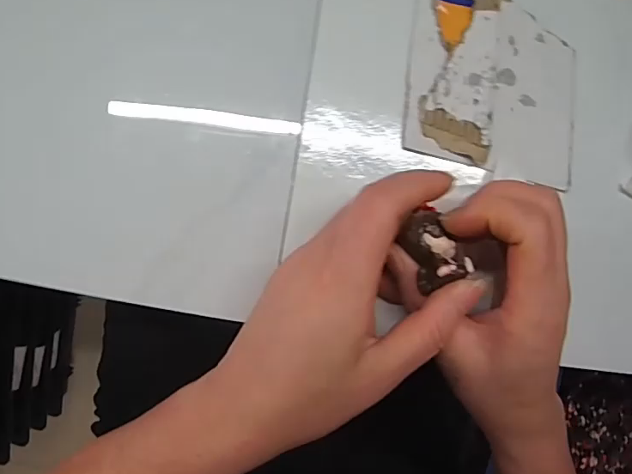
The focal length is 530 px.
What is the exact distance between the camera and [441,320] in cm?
21.8

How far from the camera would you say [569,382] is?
65.9 centimetres

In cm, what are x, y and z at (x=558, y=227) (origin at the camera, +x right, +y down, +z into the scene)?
(11.0, -0.6, 22.1)

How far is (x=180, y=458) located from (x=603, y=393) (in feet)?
2.17

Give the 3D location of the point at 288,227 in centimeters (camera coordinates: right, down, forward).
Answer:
(-1.4, -0.5, 27.6)

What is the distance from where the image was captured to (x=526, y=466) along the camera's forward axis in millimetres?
249

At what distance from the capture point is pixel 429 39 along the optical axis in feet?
0.91

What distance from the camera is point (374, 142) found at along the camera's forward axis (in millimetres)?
278

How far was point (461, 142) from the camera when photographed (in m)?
0.28

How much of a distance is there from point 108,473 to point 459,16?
1.013 feet

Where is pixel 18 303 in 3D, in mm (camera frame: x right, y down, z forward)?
(-436, 94, 685)

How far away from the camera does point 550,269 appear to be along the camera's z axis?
0.695 ft

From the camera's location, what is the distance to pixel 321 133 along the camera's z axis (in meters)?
0.28

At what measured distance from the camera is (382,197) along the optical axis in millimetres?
211
